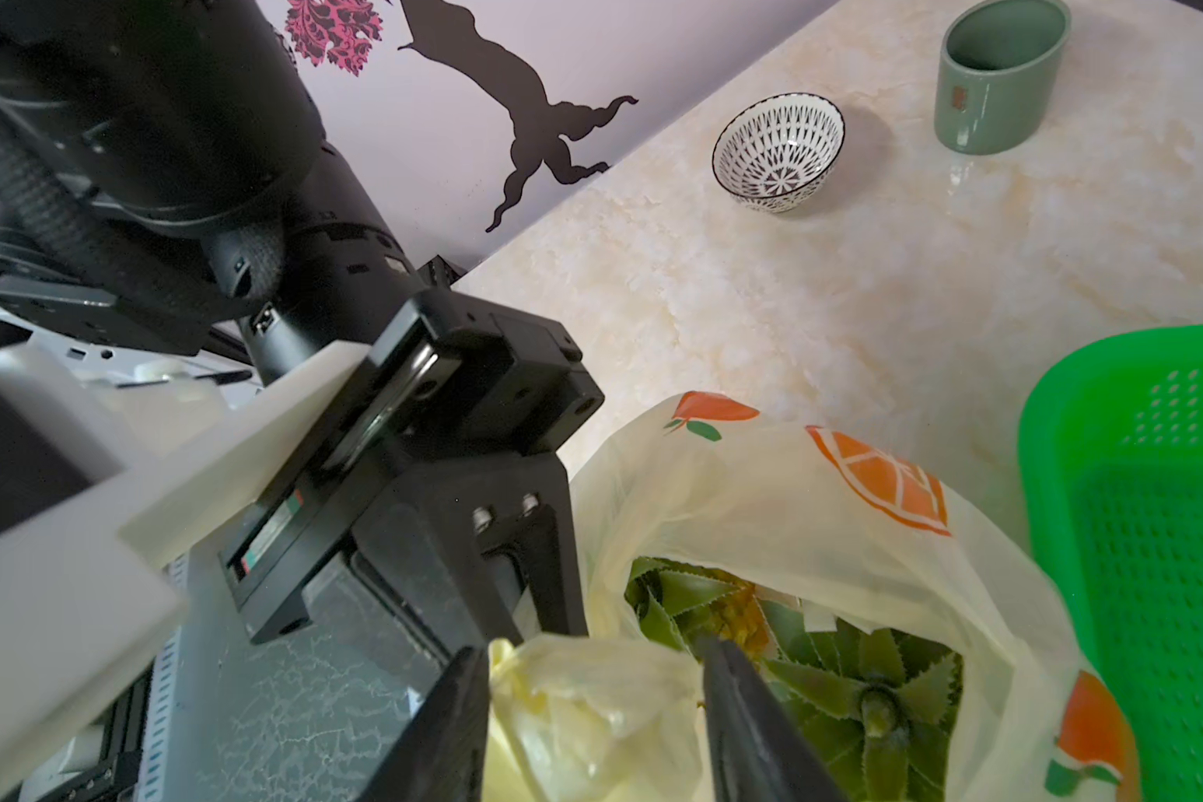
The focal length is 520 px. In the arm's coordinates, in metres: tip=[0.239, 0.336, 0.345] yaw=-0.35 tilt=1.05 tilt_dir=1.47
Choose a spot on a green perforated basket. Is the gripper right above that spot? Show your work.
Green perforated basket: pixel (1189, 435)
Spot straight below the gripper: (789, 701)
Offset right in the image ≈ 0.247 m
Offset up in the image ≈ 0.125 m
Image right, in the arm's axes = (cos(yaw), sin(yaw)) = (cos(-0.35), sin(-0.35)) = (0.939, -0.343)
Image up, in the arm's axes = (-sin(yaw), cos(yaw)) = (0.343, 0.939)
Move = offset right × image right + offset up × image up = 0.247 × (0.939, -0.343) + 0.125 × (0.343, 0.939) = (0.275, 0.033) m
Target = tip + move = (0.239, 0.336) + (0.275, 0.033) = (0.514, 0.369) m
Length of the move = √(0.275² + 0.033²) = 0.277 m
Lined up (within 0.02 m)? 0.277 ≥ 0.02, so no
